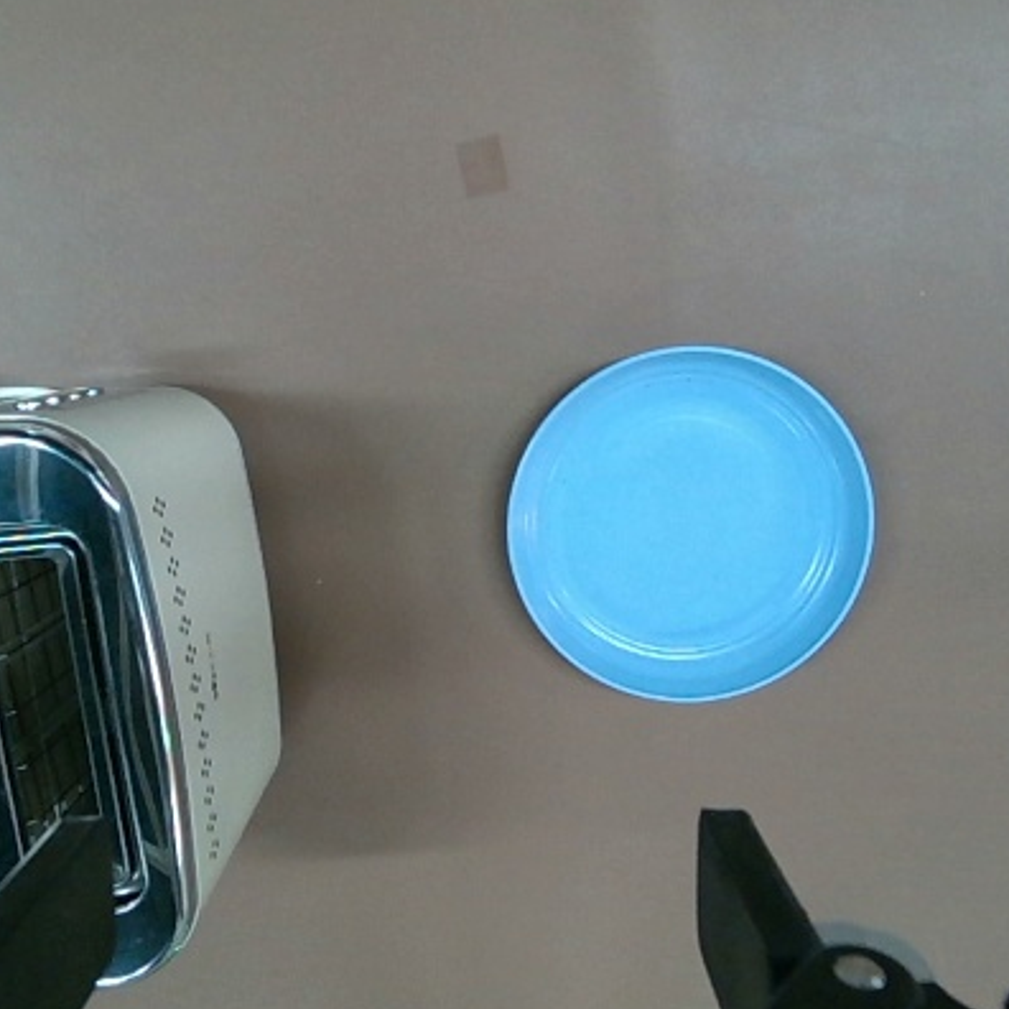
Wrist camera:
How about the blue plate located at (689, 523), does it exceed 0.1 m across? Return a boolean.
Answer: true
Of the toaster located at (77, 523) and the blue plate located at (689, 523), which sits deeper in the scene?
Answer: the blue plate
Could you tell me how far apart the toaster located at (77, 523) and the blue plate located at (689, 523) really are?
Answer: approx. 322 mm
